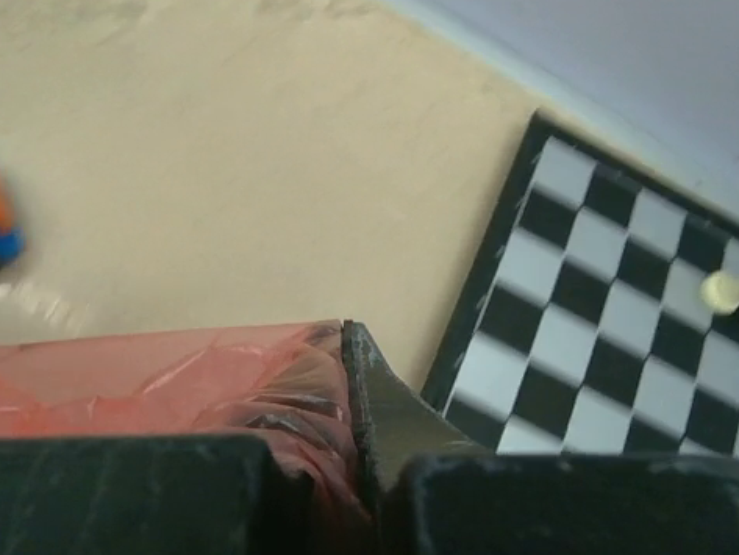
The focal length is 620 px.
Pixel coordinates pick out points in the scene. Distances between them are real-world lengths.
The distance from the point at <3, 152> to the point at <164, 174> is 3.5 inches.
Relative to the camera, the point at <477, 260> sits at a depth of 14.7 inches.
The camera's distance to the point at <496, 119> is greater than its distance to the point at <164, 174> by 2.6 inches.
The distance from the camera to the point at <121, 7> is 14.8 inches.
